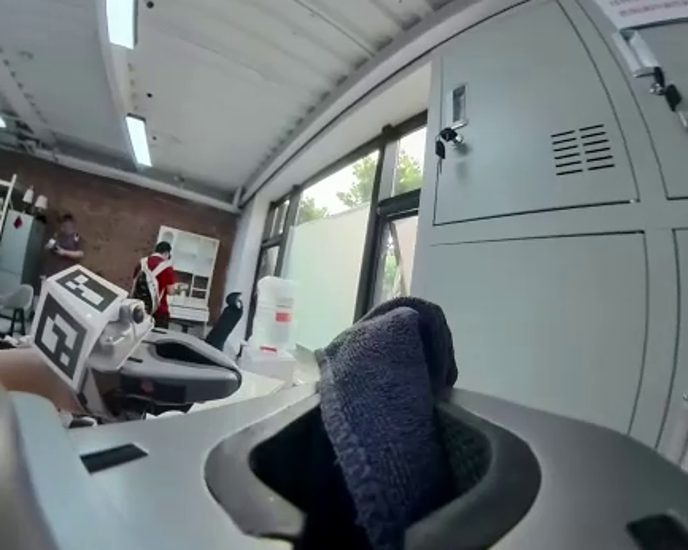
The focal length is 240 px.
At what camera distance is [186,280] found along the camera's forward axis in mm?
3816

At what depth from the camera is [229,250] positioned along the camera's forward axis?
13.667 feet

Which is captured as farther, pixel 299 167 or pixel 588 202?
pixel 299 167

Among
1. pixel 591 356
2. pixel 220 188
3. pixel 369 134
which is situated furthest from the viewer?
pixel 220 188

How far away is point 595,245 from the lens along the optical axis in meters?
0.16

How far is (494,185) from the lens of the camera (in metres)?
0.26

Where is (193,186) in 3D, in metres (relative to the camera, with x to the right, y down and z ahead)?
(-2.631, -1.478, 3.729)

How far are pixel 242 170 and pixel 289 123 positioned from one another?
1.55m

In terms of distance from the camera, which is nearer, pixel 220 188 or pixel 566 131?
pixel 566 131

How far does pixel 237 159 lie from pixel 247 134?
69.9 cm

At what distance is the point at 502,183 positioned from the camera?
0.835 feet

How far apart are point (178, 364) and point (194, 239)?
4.43 metres

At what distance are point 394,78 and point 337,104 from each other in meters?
0.54

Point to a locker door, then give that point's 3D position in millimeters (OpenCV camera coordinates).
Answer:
[537, 325], at (199, 55, 199)

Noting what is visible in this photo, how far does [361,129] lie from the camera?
1740 mm

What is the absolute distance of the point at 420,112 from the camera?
1.41 meters

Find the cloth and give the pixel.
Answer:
(383, 420)

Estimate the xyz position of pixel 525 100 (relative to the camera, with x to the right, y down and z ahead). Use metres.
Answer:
(0.245, -0.245, 0.230)

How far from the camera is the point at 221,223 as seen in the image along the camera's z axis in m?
4.08
